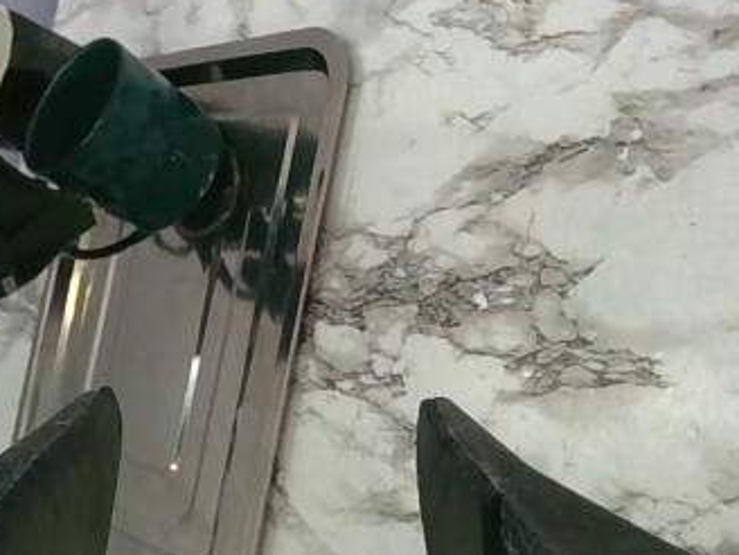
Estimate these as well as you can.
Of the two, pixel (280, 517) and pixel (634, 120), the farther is pixel (280, 517).
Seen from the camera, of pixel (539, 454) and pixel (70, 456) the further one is pixel (539, 454).
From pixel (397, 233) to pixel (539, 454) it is 13 centimeters.
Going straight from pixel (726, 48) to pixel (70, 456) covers 32 centimeters.
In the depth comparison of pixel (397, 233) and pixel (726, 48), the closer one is pixel (726, 48).
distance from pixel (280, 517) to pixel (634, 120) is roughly 26 centimeters
